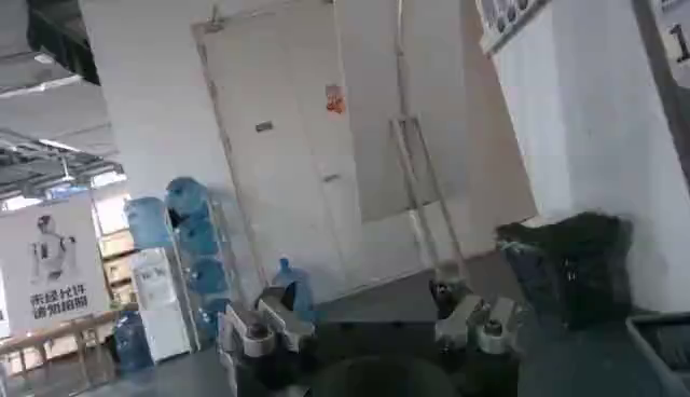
[INFO] estimated depth of the point at (162, 336): 2.78 metres
[INFO] farther from camera (the point at (394, 89) vs the point at (223, 100)): The point at (223, 100)
[INFO] estimated 3D distance, the point at (238, 144) to the point at (394, 89): 2.17 metres
[INFO] the point at (579, 175) z distance from camera: 1.59 metres
[INFO] the point at (216, 50) z-depth: 3.16 metres
